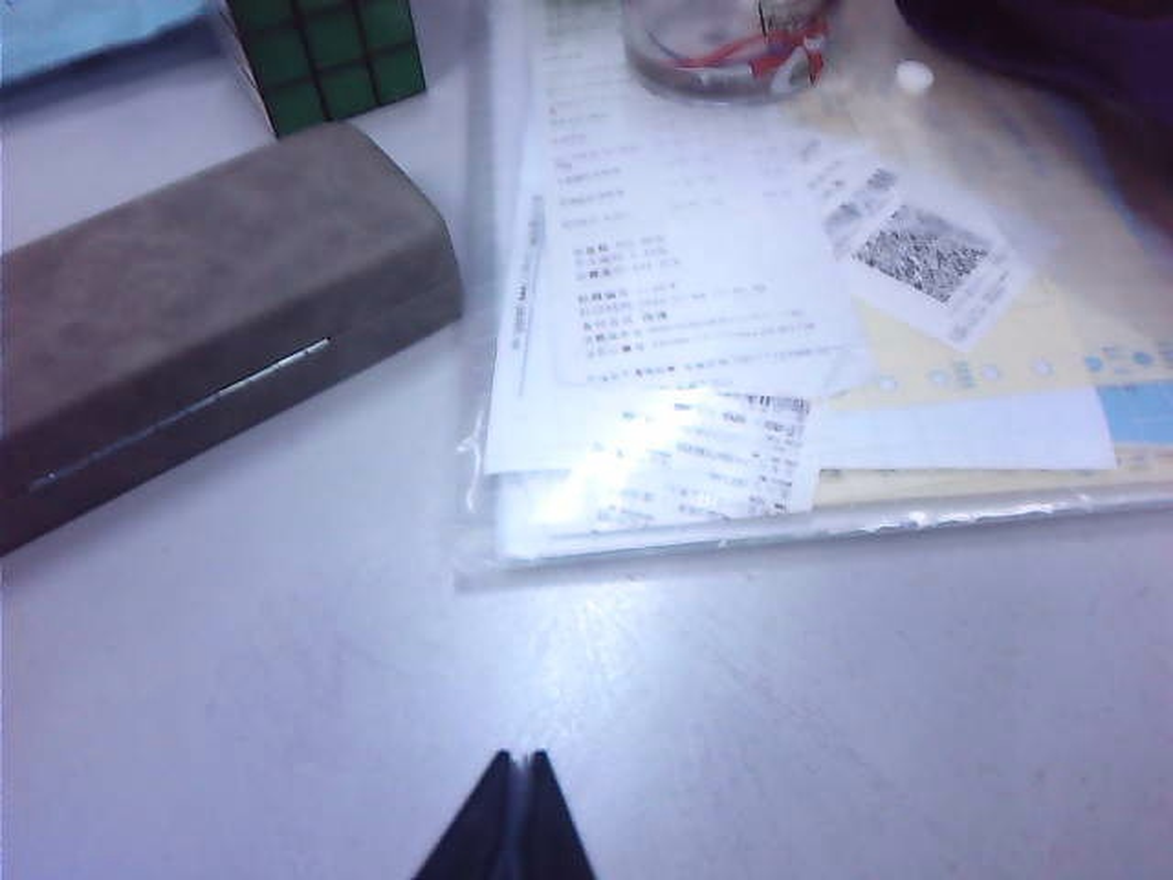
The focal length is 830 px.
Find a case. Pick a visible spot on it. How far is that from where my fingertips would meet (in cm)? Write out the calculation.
Where the fingertips would meet: pixel (519, 762), depth ≈ 9.6 cm
Case: pixel (202, 314), depth ≈ 19.9 cm
Ahead = object depth − fingertip depth = 19.9 − 9.6 = 10.3 cm
Right of the fingertips ≈ -8.5 cm
Down from the fingertips ≈ -6.6 cm
Distance = √(ahead² + right² + down²) = √(10.3² + (-8.5)² + (-6.6)²) = 14.9 cm
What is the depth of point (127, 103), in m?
0.309
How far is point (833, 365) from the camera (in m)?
0.216
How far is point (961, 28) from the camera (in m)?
0.275
